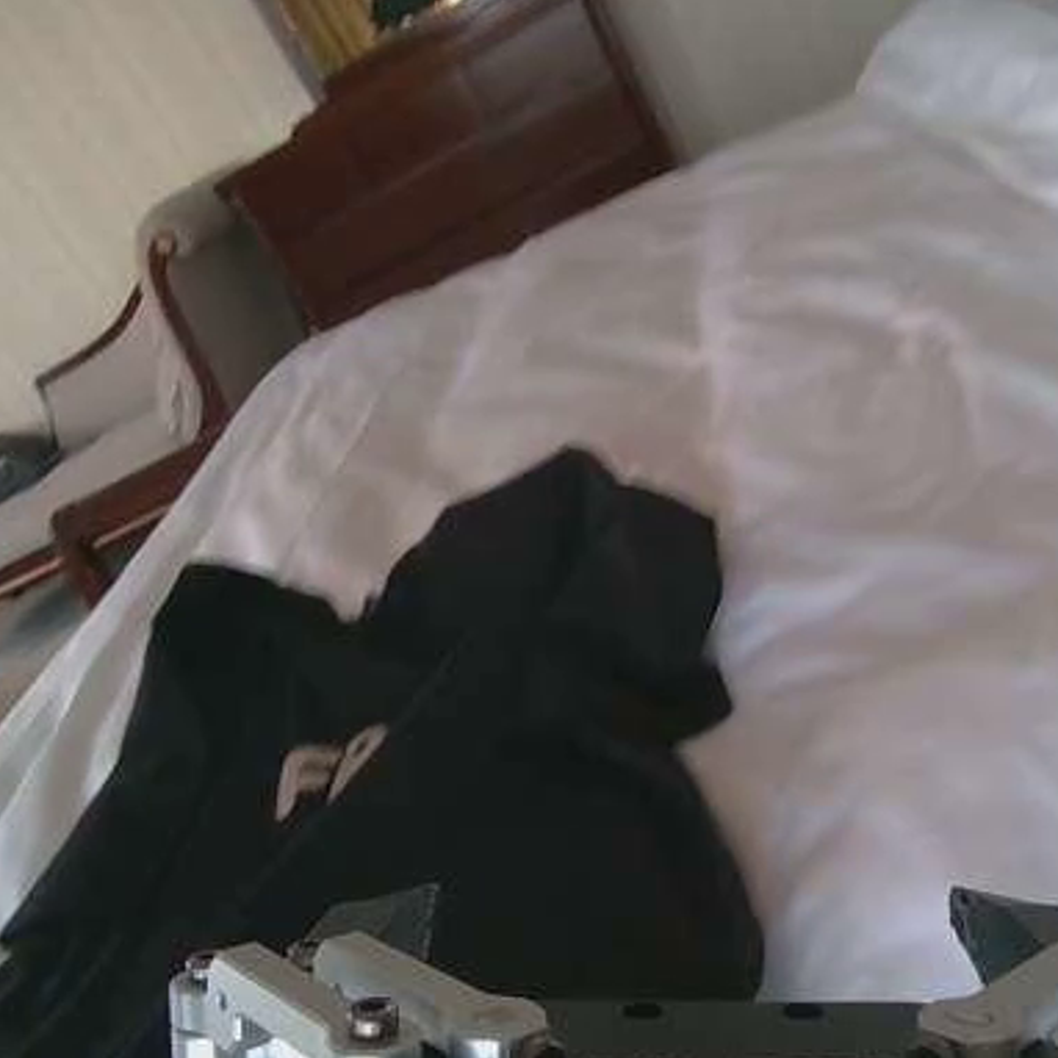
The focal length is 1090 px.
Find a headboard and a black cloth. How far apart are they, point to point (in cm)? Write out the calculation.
Headboard: pixel (494, 123), depth ≈ 280.8 cm
Black cloth: pixel (530, 666), depth ≈ 55.6 cm
Offset across the image ≈ 143.6 cm
Depth offset = 280.8 - 55.6 = 225.2 cm
Straight-line distance = sqrt(offset across the image^2 + depth offset^2) = sqrt(143.6^2 + 225.2^2) = 267.1 cm
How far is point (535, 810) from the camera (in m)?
0.499
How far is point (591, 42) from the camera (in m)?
2.691
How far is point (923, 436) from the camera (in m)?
0.611
